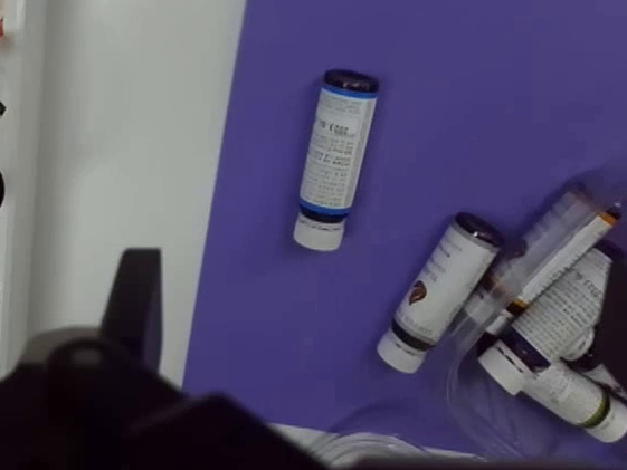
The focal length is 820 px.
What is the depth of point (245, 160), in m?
0.374
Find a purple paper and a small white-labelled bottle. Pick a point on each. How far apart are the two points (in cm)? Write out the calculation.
Purple paper: pixel (538, 36), depth ≈ 35.1 cm
Small white-labelled bottle: pixel (468, 245), depth ≈ 36.0 cm
Offset in the image plane ≈ 9.4 cm
Depth offset = 36.0 − 35.1 = 0.9 cm
Distance = √(offset in the image plane² + depth offset²) = √(9.4² + 0.9²) = 9.4 cm
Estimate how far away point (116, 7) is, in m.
0.353
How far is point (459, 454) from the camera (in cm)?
42.5
